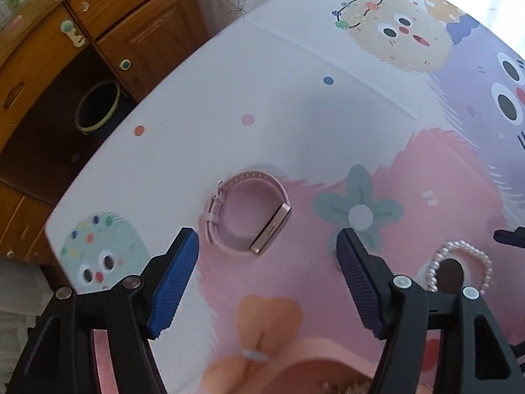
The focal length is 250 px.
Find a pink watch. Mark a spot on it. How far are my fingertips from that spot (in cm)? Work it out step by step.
Where the fingertips would meet: at (269, 226), depth ≈ 13.1 cm
Pink watch: at (280, 216), depth ≈ 17.6 cm
Forward = object depth − fingertip depth = 17.6 − 13.1 = 4.5 cm
Right of the fingertips ≈ 0.8 cm
Down from the fingertips ≈ 0.5 cm
Straight-line distance = √(forward² + right² + down²) = √(4.5² + 0.8² + 0.5²) = 4.6 cm
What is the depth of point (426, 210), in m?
0.188
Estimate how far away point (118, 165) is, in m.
0.226
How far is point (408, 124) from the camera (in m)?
0.221
